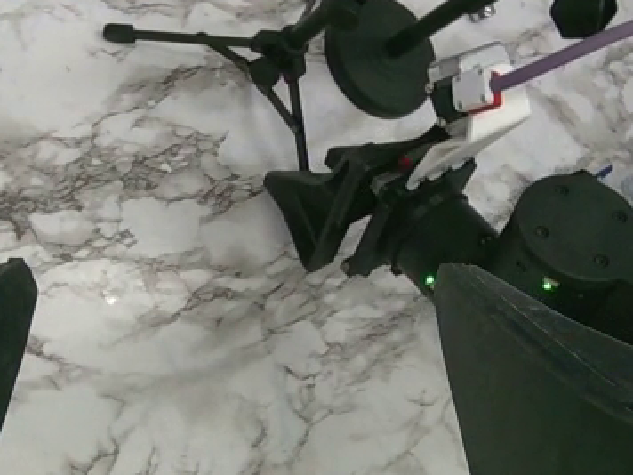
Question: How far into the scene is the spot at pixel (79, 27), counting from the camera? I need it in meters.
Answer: 0.46 m

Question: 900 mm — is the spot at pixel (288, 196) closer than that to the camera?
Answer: Yep

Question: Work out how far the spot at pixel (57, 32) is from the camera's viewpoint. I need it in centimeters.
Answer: 45 cm

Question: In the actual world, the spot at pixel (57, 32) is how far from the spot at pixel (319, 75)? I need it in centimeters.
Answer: 21 cm

